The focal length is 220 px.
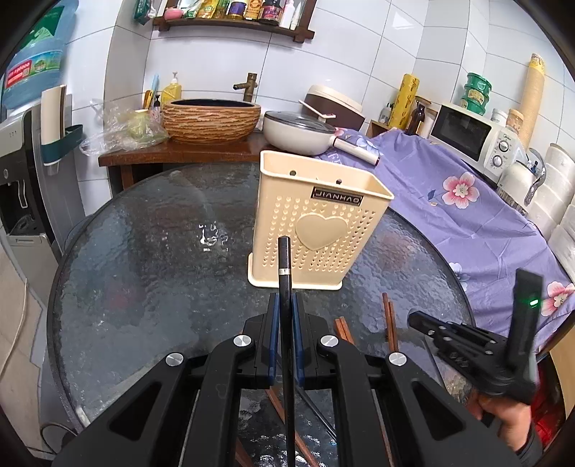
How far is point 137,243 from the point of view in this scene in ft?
0.943

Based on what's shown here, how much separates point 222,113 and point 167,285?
0.576 m

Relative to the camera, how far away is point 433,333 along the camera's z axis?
0.174 meters

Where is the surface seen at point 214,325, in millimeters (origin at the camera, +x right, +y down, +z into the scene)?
(-82, 94, 226)

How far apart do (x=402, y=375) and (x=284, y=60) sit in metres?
1.210

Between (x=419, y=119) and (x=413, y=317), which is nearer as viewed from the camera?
(x=413, y=317)

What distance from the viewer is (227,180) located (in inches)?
19.84

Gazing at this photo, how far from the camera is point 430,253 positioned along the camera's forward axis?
18.02 inches

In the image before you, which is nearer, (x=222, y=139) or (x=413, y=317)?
(x=413, y=317)

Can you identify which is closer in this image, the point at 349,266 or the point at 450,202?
the point at 349,266

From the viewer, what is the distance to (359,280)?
0.335 m

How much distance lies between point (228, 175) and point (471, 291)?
0.801 meters

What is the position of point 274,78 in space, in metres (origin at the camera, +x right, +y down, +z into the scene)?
(-0.062, -0.810, 0.878)

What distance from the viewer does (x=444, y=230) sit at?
0.623 m

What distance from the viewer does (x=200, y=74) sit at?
30.24 inches

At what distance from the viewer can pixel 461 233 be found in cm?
58.1

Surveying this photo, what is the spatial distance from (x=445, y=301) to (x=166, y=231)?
521 millimetres
